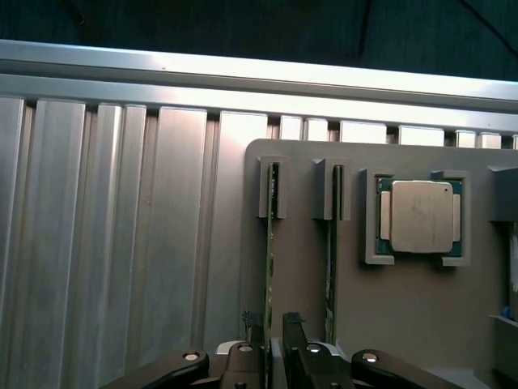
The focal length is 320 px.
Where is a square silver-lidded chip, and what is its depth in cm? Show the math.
Position in the image: (422, 215)
Endpoints: (422, 181), (422, 252)
Apparent size = 252 - 181 = 71 px
Actual size ≈ 4.2 cm
Distance from the camera = focal length * actual size / apparent size = 320 * 4.2 / 71 = 18.9 cm
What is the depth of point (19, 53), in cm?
20.6
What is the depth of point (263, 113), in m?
0.211
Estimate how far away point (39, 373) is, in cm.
19.7
